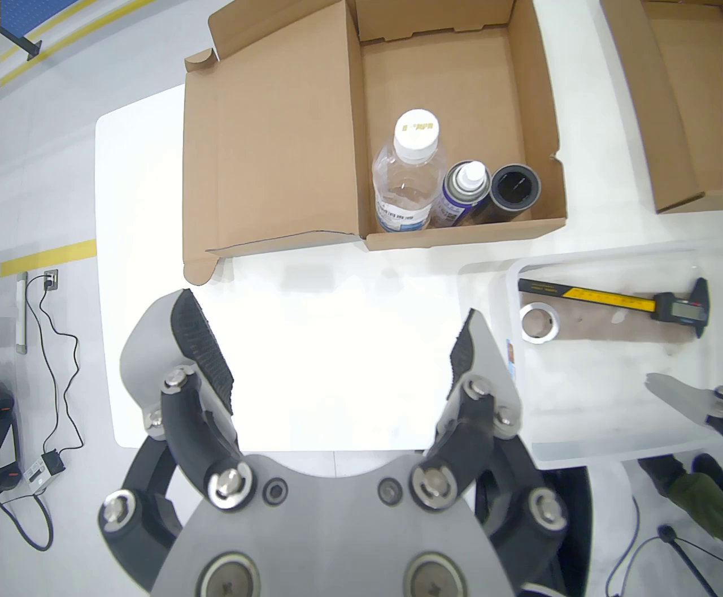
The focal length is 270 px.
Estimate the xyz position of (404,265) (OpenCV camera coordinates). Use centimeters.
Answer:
(8.2, -4.9, 36.1)

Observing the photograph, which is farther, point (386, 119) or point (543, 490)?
point (386, 119)

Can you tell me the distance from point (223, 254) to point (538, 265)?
1.323ft

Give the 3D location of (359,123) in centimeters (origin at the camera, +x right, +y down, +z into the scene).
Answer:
(2.2, -22.5, 33.5)

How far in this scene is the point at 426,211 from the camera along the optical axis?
10.30 inches

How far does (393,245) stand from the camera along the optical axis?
0.340 meters

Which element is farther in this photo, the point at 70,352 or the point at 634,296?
the point at 70,352

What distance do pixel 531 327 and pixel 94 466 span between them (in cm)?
202.4

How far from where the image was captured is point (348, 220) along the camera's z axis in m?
0.309

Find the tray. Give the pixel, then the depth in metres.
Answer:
(610,255), 0.306 metres

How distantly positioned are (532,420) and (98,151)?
812mm

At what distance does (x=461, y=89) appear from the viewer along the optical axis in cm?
34.5

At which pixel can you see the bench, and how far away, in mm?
(142, 225), 437 mm

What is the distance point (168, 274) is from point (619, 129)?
2.194 feet

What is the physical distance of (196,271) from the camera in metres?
0.374

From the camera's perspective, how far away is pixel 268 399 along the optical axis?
39.4 cm

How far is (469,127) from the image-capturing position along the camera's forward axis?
1.128 ft

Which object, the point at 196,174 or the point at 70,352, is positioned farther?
the point at 70,352

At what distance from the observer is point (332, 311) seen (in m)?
0.378
